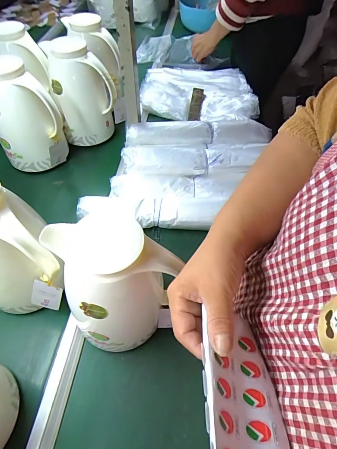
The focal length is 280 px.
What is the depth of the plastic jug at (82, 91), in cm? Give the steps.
Edge pixels: (66, 36), (98, 144)
True size ≈ 31.5 cm
Size in the image = √((98 − 66)² + (144 − 36)²) = 113 px
Depth = focal length × true size ÷ size in the image = 280 × 31.5 ÷ 113 = 78.1 cm
